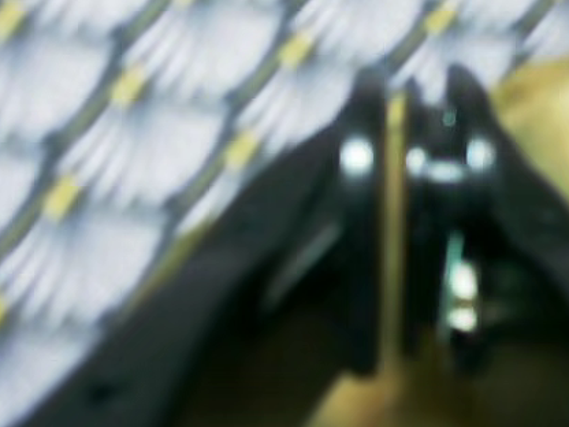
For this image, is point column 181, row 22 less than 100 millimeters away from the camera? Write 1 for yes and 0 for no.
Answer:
0
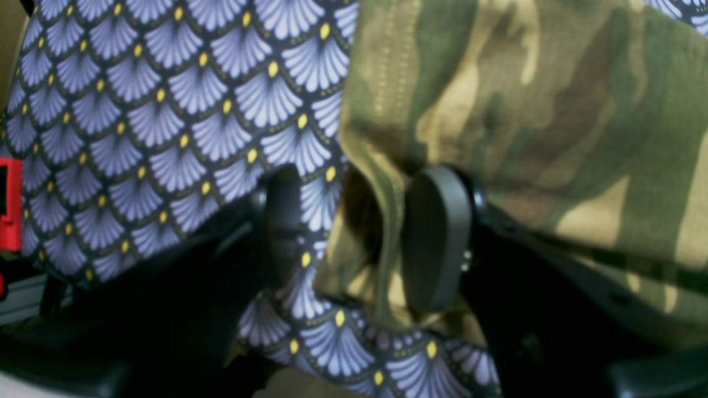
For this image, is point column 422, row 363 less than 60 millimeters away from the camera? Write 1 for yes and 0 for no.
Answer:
0
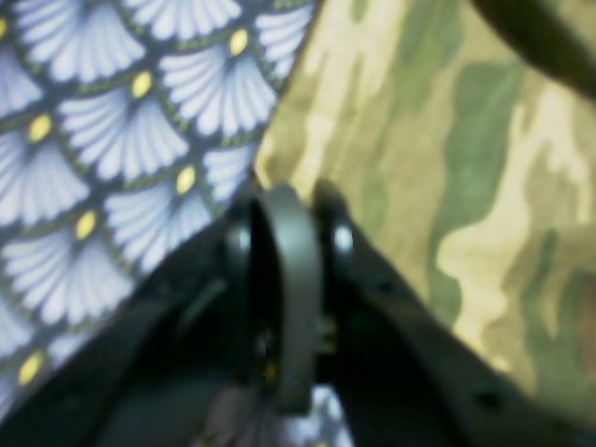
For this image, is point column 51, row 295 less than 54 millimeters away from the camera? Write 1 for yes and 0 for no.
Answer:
0
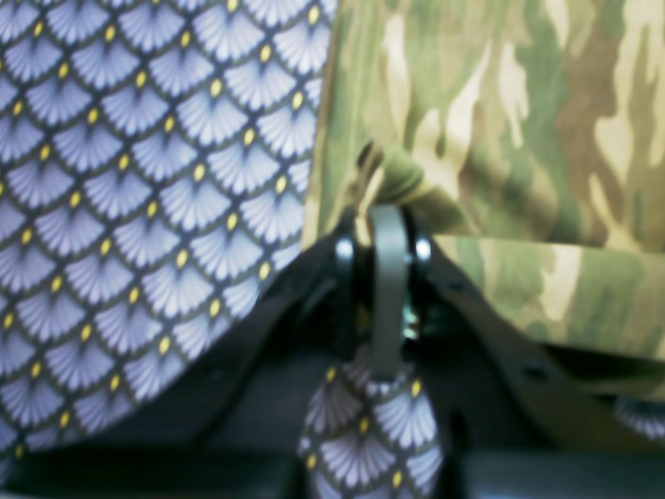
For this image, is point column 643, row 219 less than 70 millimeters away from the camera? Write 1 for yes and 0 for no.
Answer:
0
